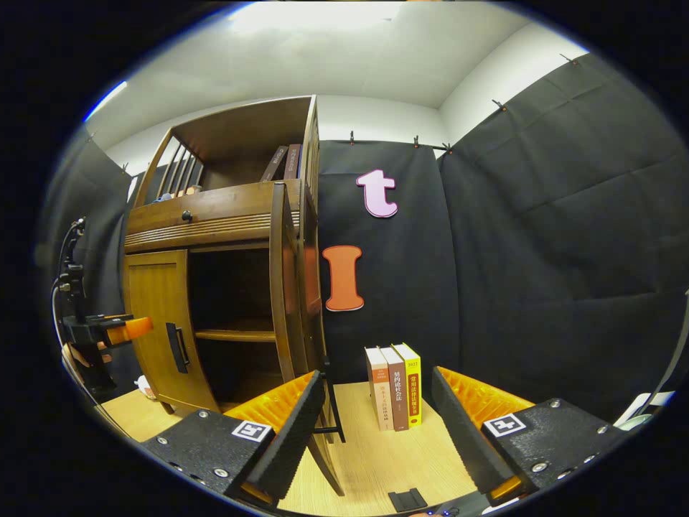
Operator: What's the distance from my viewpoint to the spot at column 425, row 245?
A) 84 inches
B) 43 inches
C) 22 inches
Robot: B
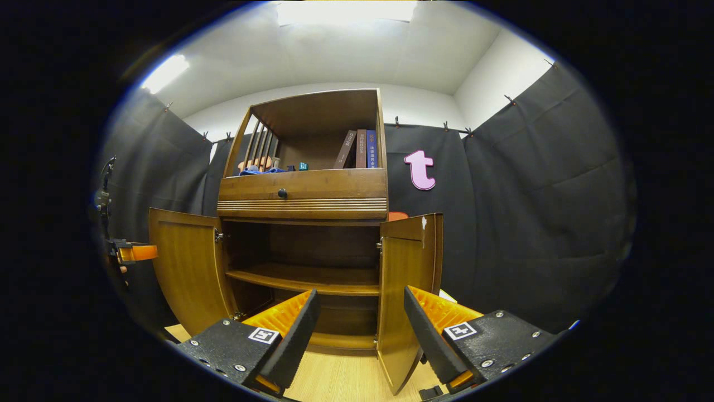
Operator: What's the distance from my viewpoint to the shoe cabinet at column 303, row 192?
A) 20 inches
B) 7 inches
C) 12 inches
Robot: A
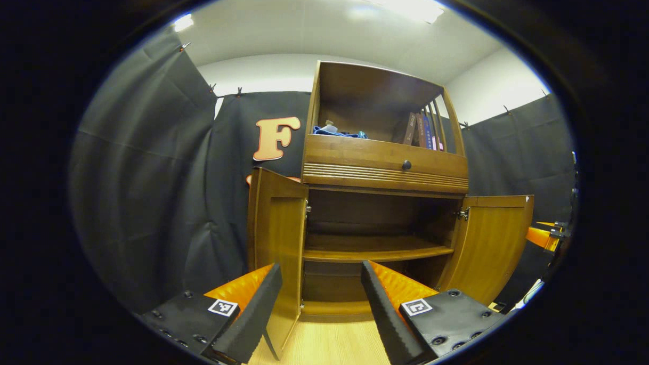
Operator: What's the distance from my viewpoint to the dark knob at column 406, row 165?
A) 22 inches
B) 14 inches
Robot: B
